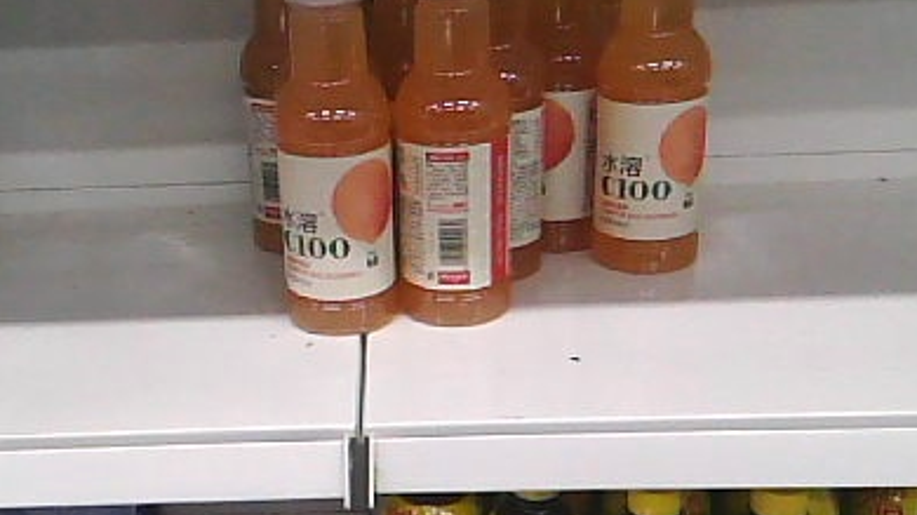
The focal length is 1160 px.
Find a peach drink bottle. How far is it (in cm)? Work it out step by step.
Position in the image: (454, 109)
Edge pixels: (398, 137), (509, 137)
Size in pixels = 509 - 398 = 111 px
Actual size ≈ 5.8 cm
Distance = focal length · actual size / size in pixels = 1160 · 5.8 / 111 = 60.6 cm
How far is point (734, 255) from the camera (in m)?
0.720
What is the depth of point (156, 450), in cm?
56.1
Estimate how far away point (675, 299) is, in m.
0.670
